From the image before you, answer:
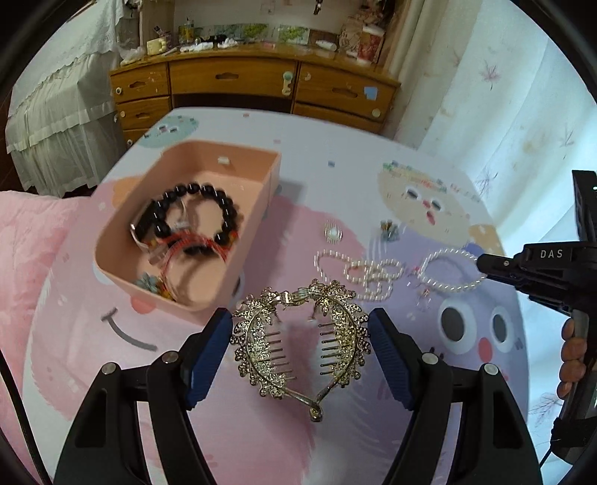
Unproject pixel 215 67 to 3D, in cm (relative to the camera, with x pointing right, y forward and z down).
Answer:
(-28.6, 56.8, -64.6)

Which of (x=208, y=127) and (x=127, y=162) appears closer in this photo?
(x=127, y=162)

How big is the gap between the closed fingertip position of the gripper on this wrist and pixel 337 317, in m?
0.025

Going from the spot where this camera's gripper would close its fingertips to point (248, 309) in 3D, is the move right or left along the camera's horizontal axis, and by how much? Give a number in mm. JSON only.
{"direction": "left", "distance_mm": 26}

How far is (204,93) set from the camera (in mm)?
657

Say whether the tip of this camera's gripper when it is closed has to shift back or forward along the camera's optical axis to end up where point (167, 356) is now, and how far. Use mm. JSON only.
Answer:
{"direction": "back", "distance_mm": 63}

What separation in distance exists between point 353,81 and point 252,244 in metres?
0.710

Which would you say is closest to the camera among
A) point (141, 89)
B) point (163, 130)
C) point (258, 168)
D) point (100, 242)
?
point (100, 242)

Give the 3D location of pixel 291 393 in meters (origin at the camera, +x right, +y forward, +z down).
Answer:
(-0.003, 0.100, 0.070)

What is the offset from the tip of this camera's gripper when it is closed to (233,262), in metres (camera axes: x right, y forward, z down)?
(-0.046, 0.030, -0.028)

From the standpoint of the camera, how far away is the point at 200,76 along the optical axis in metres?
0.592

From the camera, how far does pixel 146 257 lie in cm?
18.9

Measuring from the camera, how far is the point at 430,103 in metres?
0.413

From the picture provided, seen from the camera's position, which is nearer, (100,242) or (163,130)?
(100,242)

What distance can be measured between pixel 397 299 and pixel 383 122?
0.752m

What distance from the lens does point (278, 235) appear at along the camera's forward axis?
0.226 metres

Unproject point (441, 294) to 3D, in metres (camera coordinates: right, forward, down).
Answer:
(0.162, 0.218, 0.047)

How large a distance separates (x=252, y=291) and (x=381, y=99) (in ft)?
2.567

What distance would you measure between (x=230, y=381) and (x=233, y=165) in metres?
0.222

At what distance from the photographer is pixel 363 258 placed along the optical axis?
0.227 m

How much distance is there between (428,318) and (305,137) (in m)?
0.314

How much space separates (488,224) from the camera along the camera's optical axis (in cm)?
31.5

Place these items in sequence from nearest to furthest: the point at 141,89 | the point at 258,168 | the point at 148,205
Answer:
the point at 148,205 → the point at 258,168 → the point at 141,89

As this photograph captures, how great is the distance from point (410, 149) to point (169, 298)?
1.542ft

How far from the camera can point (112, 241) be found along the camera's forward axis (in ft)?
0.516

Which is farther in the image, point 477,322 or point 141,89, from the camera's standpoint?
point 141,89

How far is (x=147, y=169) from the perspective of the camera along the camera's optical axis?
0.257 metres
